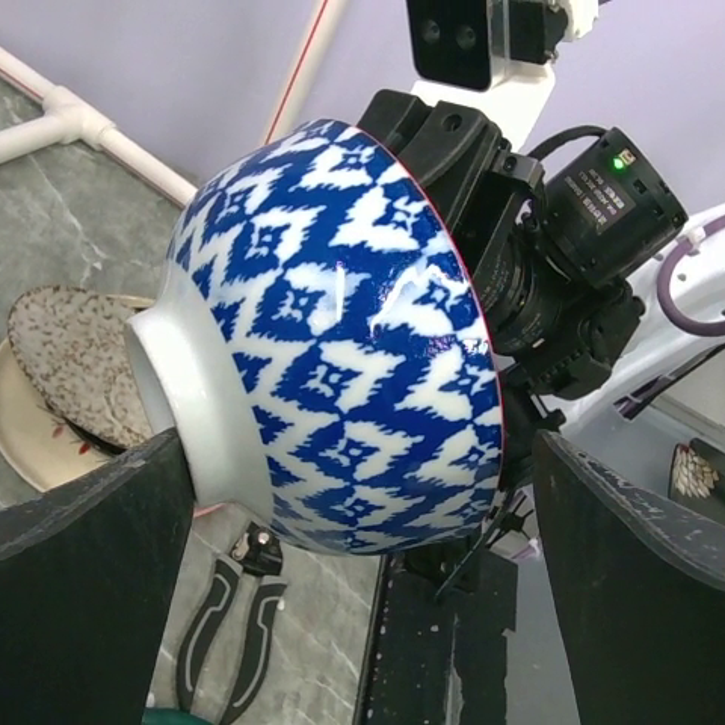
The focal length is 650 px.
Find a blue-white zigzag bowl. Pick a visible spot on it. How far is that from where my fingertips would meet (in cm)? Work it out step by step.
Where the fingertips would meet: pixel (367, 443), depth ≈ 14.9 cm
Blue-white zigzag bowl: pixel (313, 358), depth ≈ 12.8 cm
Forward = object depth - fingertip depth = 12.8 - 14.9 = -2.1 cm
Right of the fingertips ≈ -1.0 cm
Down from the fingertips ≈ -1.9 cm
Total distance = sqrt(forward^2 + right^2 + down^2) = sqrt((-2.1)^2 + (-1.0)^2 + (-1.9)^2) = 3.0 cm
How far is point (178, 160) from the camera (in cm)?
74.1
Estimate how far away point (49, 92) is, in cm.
64.9
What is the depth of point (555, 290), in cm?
31.7
